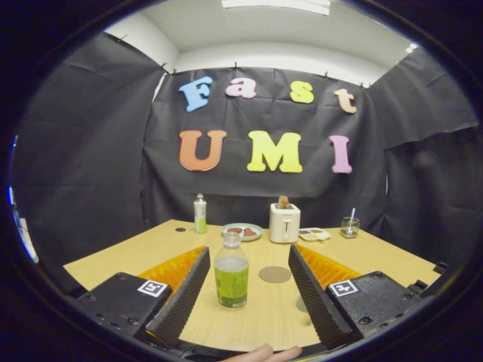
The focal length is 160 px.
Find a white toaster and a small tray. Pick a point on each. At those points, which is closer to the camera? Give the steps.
White toaster: at (285, 222), depth ≈ 63.2 cm
Small tray: at (314, 234), depth ≈ 69.9 cm
Comparison: 63.2 < 69.9
Closer to the camera: white toaster
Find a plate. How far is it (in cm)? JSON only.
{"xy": [244, 235], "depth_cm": 68.7}
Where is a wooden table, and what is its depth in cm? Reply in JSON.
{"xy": [378, 256], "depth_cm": 40.6}
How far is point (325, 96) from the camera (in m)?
0.993
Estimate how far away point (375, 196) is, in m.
0.948
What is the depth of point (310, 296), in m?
0.072
